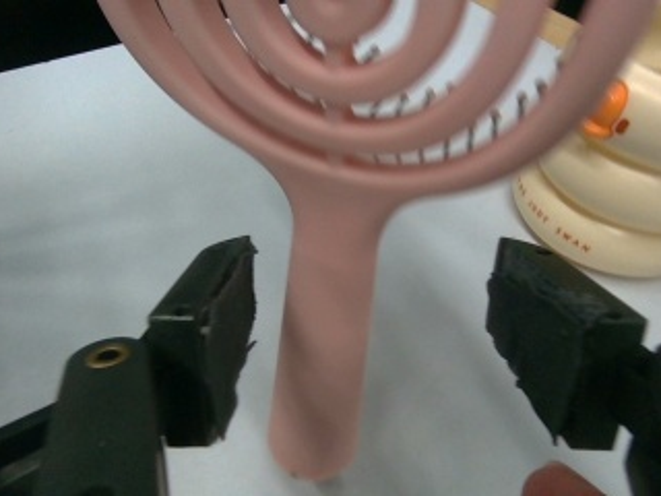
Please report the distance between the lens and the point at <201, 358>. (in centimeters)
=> 7.0 cm, roughly.
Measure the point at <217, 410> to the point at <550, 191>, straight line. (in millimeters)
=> Roughly 200 mm in a straight line.
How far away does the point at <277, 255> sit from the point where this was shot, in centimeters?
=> Estimated at 23.7 cm.
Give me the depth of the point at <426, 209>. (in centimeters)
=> I'd say 25.8 cm.
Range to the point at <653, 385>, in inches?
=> Around 2.5 in.
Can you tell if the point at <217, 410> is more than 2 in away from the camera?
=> Yes.
